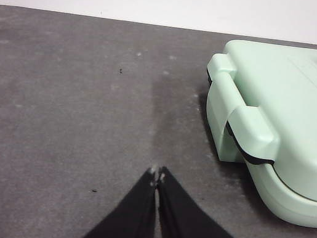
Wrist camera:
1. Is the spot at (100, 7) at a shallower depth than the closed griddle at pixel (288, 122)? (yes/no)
No
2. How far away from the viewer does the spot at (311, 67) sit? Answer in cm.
33.9 cm
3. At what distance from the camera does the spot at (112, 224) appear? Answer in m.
0.078 m
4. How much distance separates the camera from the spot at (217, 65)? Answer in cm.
33.7 cm
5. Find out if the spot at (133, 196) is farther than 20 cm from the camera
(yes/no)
No
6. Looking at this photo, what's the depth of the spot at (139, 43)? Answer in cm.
57.7 cm
